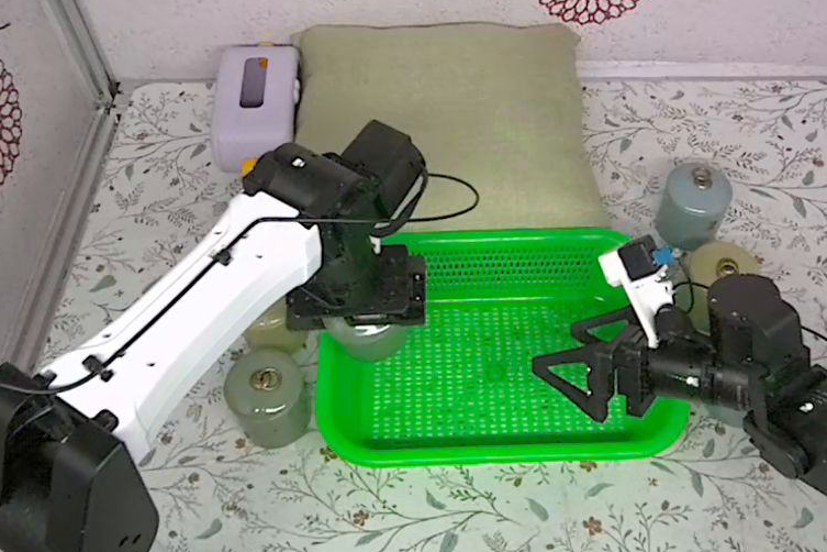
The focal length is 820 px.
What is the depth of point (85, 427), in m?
0.430
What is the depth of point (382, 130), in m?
0.666
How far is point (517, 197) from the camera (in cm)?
97.4
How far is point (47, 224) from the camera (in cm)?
113.8
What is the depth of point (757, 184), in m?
1.130
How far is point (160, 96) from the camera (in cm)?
123.1
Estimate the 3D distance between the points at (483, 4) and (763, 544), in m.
0.763
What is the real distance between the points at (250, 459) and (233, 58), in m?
0.538
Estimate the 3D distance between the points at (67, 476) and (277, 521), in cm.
47.3
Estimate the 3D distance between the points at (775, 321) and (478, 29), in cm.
67.9
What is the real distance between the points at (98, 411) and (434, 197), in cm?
55.6
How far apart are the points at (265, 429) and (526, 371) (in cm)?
29.8
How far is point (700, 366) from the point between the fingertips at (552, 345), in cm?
14.6
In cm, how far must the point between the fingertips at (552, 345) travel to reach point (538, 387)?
16.5
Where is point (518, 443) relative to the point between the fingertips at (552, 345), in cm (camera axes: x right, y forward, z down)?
-2.5, 10.3, 13.0
